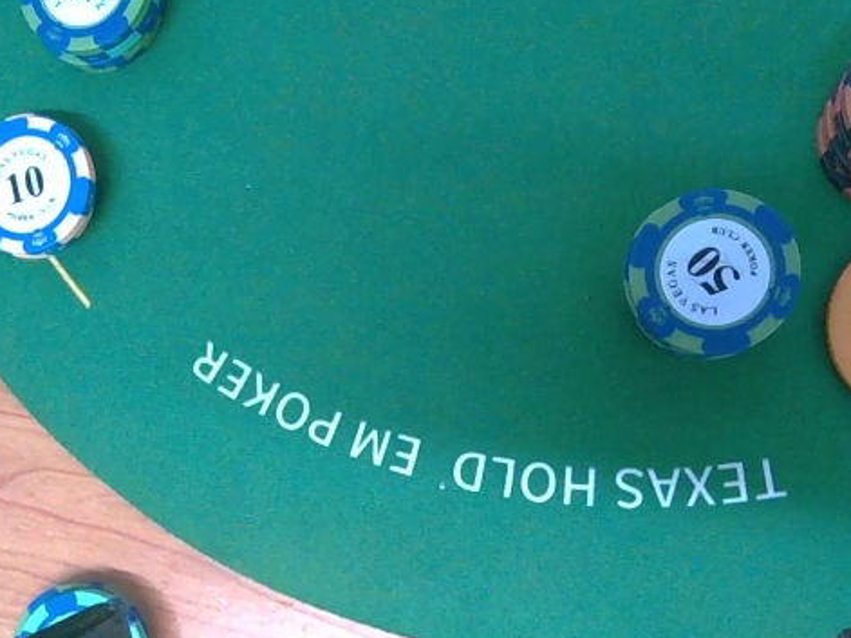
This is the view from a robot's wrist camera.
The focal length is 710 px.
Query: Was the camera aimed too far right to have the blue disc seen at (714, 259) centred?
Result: no
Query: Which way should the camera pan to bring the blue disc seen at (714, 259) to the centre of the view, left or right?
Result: right
